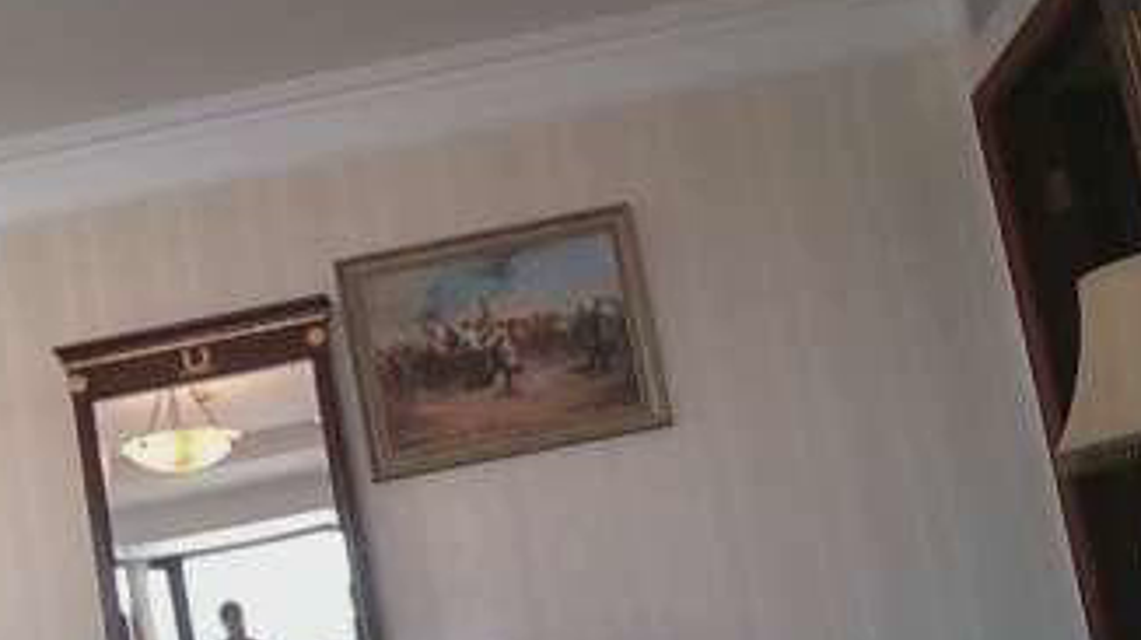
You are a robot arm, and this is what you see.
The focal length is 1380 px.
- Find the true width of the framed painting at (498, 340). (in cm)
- 77.9 cm wide.
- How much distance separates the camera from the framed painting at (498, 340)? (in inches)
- The framed painting at (498, 340) sits about 141.9 in away.
